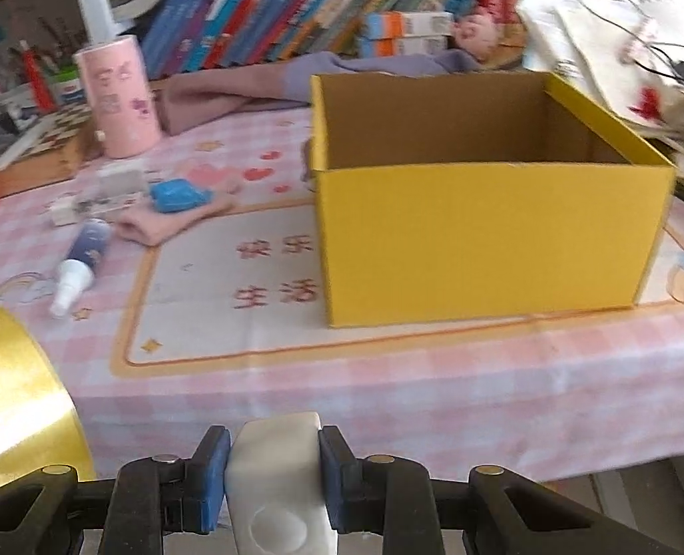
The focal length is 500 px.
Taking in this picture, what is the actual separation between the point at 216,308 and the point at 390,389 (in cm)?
14.4

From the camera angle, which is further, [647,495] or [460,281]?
[647,495]

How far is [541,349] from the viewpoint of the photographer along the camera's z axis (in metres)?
0.312

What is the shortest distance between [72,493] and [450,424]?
28.3cm

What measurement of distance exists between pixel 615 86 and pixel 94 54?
2.169 ft

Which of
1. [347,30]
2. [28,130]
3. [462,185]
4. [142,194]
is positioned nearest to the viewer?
[462,185]

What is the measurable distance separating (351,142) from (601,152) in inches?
9.12

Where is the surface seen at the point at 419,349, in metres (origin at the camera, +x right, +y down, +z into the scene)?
(0.051, 0.046, 0.318)

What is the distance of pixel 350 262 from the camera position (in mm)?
302

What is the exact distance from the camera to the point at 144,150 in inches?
24.62

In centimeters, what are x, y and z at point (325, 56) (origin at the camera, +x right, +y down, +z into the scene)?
(-1.6, -33.0, 69.4)

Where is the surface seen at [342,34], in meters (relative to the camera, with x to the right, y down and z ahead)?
(0.012, -0.418, 0.784)

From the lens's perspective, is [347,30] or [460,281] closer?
[460,281]

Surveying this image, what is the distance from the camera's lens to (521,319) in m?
0.332

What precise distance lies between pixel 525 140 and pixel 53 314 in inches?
18.23

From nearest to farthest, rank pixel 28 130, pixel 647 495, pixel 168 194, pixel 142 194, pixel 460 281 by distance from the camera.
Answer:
pixel 460 281, pixel 168 194, pixel 142 194, pixel 28 130, pixel 647 495

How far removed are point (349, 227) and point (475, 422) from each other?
15.9 centimetres

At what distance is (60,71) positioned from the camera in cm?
77.2

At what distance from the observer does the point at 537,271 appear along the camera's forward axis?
31.1 cm

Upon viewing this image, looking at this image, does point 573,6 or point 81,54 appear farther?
point 573,6

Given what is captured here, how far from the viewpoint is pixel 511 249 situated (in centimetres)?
29.9

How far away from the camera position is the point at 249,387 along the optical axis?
0.299 meters

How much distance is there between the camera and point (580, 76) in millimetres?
552
